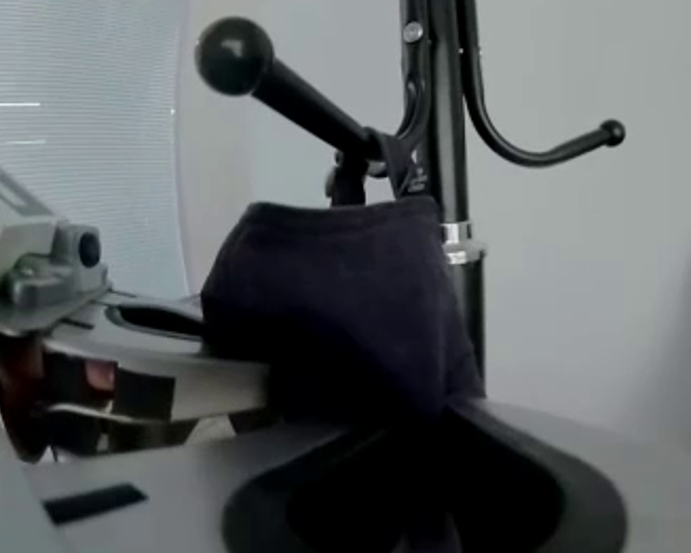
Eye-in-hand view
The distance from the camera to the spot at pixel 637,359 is 57 centimeters.
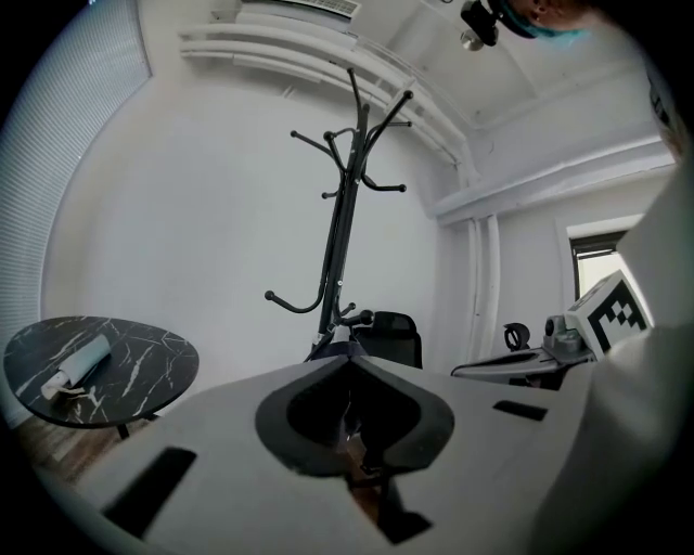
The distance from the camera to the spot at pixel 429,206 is 149 centimeters.
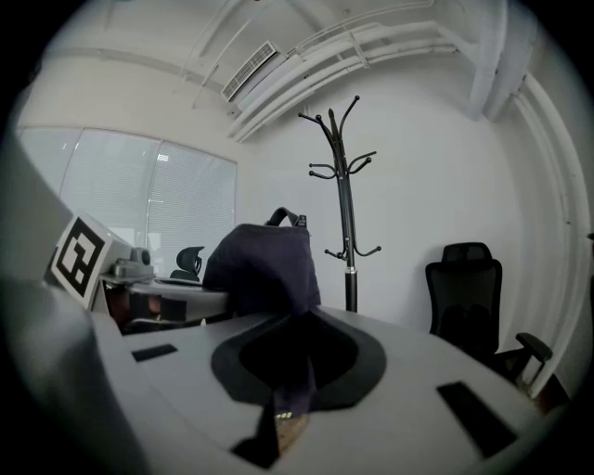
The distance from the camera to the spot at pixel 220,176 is 169 centimeters.
